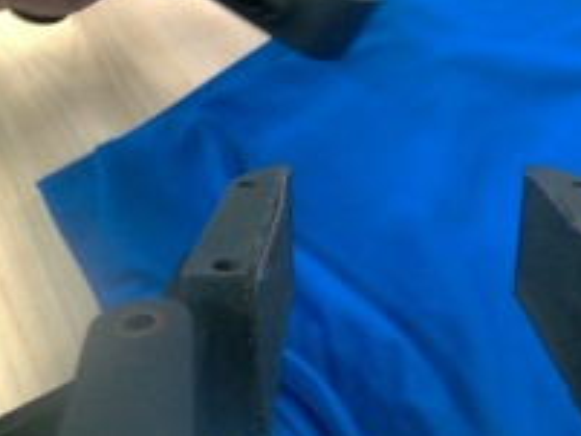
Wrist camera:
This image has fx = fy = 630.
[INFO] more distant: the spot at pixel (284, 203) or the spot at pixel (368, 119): The spot at pixel (368, 119).
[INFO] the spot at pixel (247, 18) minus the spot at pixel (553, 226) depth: 3 inches.
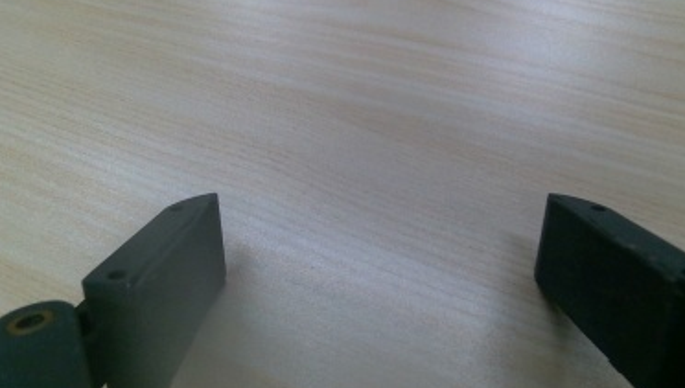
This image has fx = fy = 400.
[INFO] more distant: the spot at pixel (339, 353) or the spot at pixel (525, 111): The spot at pixel (525, 111).
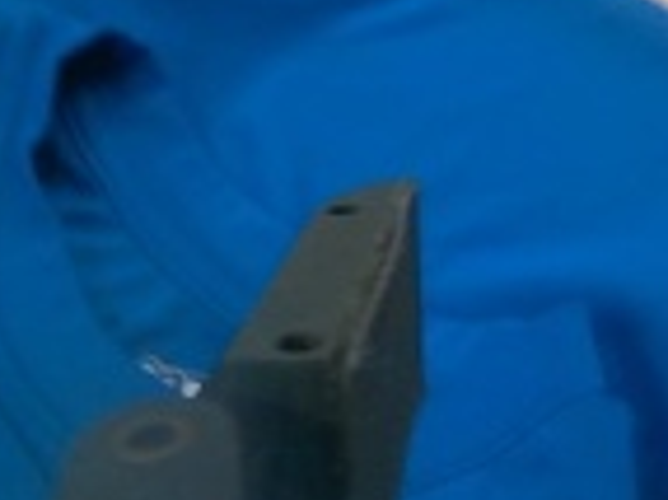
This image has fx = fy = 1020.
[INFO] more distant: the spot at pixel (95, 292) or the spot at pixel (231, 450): The spot at pixel (95, 292).
